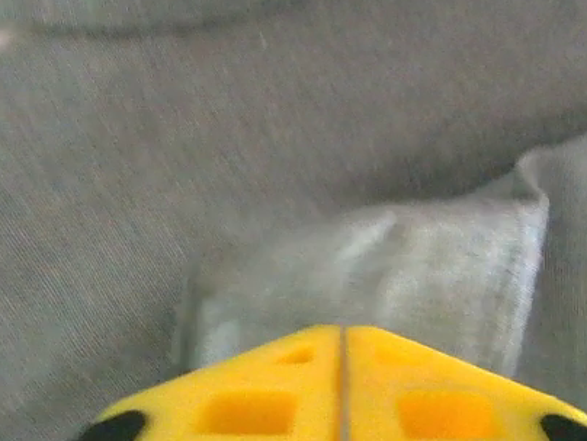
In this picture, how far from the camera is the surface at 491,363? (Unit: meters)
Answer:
0.104 meters
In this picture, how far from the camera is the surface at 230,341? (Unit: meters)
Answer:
0.112 meters
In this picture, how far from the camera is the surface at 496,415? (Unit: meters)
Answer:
0.066 meters
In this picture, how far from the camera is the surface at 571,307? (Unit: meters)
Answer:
0.108 meters
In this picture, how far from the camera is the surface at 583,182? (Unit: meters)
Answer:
0.106 meters
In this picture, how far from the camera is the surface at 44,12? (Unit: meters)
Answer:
0.112 meters
